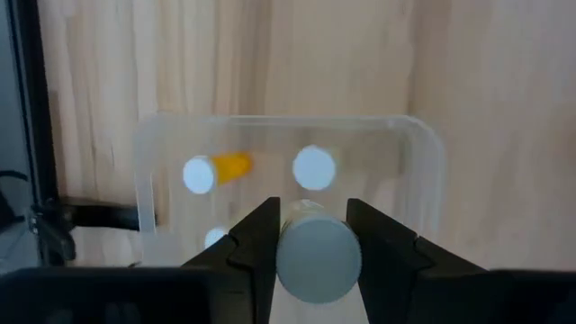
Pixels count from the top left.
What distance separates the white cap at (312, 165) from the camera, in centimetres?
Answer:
17.8 cm
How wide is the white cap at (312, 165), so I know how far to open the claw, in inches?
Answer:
1.1 in
